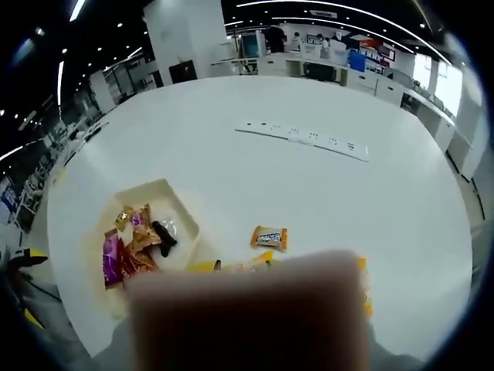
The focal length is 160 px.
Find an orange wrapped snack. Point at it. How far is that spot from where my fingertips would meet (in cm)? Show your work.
Where the fingertips would meet: pixel (259, 255), depth ≈ 12.8 cm
Orange wrapped snack: pixel (269, 236), depth ≈ 17.8 cm
Ahead = object depth - fingertip depth = 17.8 - 12.8 = 5.0 cm
Right of the fingertips ≈ 1.6 cm
Down from the fingertips ≈ 0.0 cm
Distance = √(ahead² + right² + down²) = √(5.0² + 1.6² + 0.0²) = 5.2 cm
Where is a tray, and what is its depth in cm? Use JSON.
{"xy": [174, 202], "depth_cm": 21.0}
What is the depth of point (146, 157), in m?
0.336
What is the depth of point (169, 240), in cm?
17.9
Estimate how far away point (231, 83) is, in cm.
68.1
